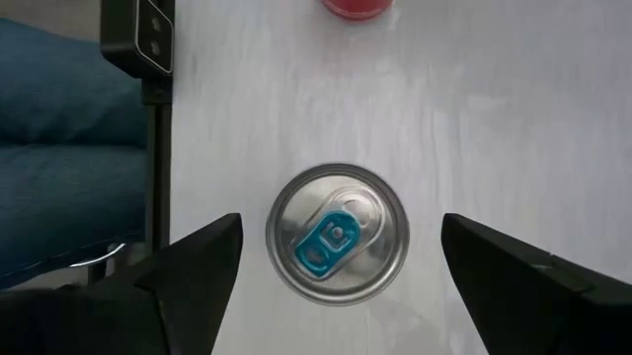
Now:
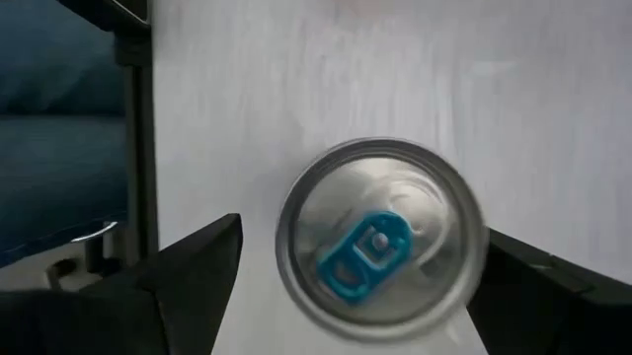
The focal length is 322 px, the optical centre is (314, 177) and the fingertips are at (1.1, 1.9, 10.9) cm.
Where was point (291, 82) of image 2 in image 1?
[286, 119]
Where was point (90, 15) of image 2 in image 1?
[123, 66]
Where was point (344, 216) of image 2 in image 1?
[312, 216]
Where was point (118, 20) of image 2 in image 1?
[145, 70]
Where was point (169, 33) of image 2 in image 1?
[186, 78]
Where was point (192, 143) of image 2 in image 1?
[202, 169]
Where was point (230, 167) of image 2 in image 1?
[234, 188]
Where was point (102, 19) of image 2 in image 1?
[133, 69]
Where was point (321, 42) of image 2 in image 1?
[310, 87]
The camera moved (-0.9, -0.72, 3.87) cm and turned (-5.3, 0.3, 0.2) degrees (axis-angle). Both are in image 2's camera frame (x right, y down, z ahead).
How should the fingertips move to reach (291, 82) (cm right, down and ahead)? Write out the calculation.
Match in image 1: (286, 119)
Lens distortion: small
Without the rotation = (286, 119) rotated by (5.3, -0.3, -0.2) degrees = (283, 88)
Disparity in x = 283 − 291 = -8 px, too small to triangulate
Depth ≈ 21.4 cm
Right of the camera = (x − centre x) × depth ÷ focal length = (291 − 314) × 21.4 ÷ 322 = -1.5 cm
Down from the camera = (y − centre y) × depth ÷ focal length = (82 − 177) × 21.4 ÷ 322 = -6.3 cm
Offset = (right, down, depth) − fingertips = (-1.5, -6.3, 21.4) − (1.1, 1.9, 10.9) = (-2.6, -8.2, 10.5) cm
Between the fingers? no
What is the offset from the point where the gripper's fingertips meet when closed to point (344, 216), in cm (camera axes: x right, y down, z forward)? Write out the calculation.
Match in image 1: (312, 216)
Lens distortion: small
Without the rotation = (312, 216) rotated by (5.3, -0.3, -0.2) degrees = (310, 186)
Disparity in x = 310 − 344 = -34 px
Pixels from centre = 310 − 314 = -4 px
Depth = (focal length × move right − pixels from centre × move ahead) ÷ disparity = (322 × (-0.9) − (-4) × 3.87) ÷ (-34) = (-289.8 − (-15.48)) ÷ (-34) = -274.32 ÷ (-34) = 8.1 cm
Right of the camera = (x − centre x) × depth ÷ focal length = (344 − 314) × 8.1 ÷ 322 = 0.8 cm
Down from the camera = (y − centre y) × depth ÷ focal length = (216 − 177) × 8.1 ÷ 322 = 1.0 cm
Offset = (right, down, depth) − fingertips = (0.8, 1.0, 8.1) − (1.1, 1.9, 10.9) = (-0.3, -0.9, -2.8) cm
Between the fingers? no
